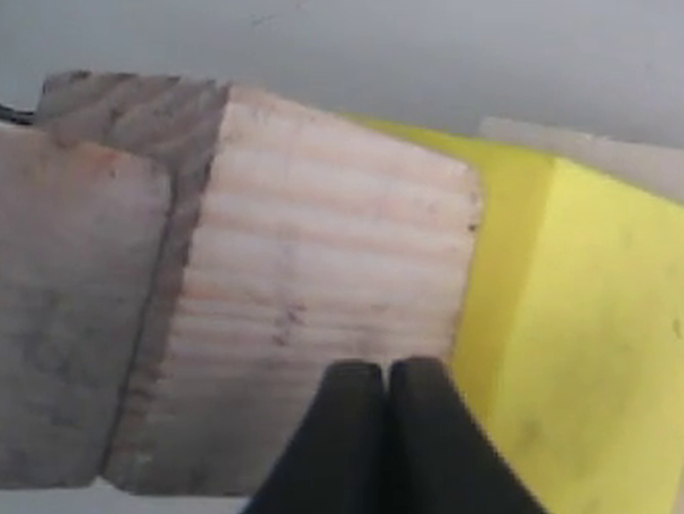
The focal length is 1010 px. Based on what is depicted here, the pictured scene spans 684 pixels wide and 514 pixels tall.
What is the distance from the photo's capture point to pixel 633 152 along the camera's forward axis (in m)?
0.202

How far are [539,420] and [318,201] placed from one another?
53 millimetres

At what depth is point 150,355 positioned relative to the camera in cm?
11.7

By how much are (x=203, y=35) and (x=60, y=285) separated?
364mm

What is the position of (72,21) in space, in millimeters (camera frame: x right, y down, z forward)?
(-147, -128, 546)

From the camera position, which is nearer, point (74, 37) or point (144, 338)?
point (144, 338)

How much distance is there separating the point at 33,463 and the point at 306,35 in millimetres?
315

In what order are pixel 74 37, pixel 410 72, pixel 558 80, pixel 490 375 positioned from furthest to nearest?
1. pixel 74 37
2. pixel 410 72
3. pixel 558 80
4. pixel 490 375

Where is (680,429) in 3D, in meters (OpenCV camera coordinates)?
(0.059, 0.030, 0.180)

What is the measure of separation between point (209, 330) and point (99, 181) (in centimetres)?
2.2

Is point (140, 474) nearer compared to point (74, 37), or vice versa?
point (140, 474)

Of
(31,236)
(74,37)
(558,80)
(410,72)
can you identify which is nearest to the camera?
(31,236)

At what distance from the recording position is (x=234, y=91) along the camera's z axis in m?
0.116

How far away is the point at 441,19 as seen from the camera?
354 mm

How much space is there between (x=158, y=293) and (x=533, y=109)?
0.224 meters

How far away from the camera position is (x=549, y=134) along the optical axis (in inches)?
8.51

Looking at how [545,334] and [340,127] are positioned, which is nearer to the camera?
[340,127]

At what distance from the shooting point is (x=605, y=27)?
0.304 m

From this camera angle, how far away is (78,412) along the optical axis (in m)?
0.115

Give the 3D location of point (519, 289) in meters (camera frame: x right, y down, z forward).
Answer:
(0.025, 0.005, 0.145)

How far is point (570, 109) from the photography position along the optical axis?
0.309 meters

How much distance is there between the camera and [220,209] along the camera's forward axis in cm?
11.6

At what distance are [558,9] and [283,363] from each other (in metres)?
0.226
